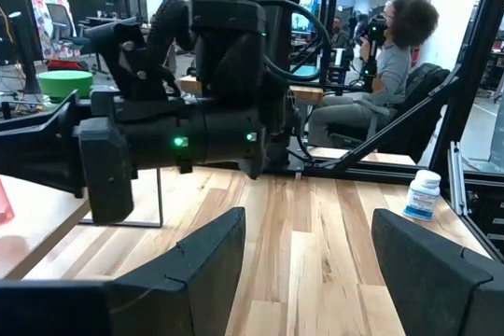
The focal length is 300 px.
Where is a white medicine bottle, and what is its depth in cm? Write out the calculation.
Location: (423, 190)
Opposite edges: (416, 217), (430, 171)
Span in pixels = √((430 - 416)² + (217 - 171)²) = 48 px
True span ≈ 9.3 cm
Distance = focal length · true span / span in pixels = 300 · 9.3 / 48 = 58.1 cm
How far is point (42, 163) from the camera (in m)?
0.203
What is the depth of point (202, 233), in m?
0.082
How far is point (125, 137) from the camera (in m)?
0.205
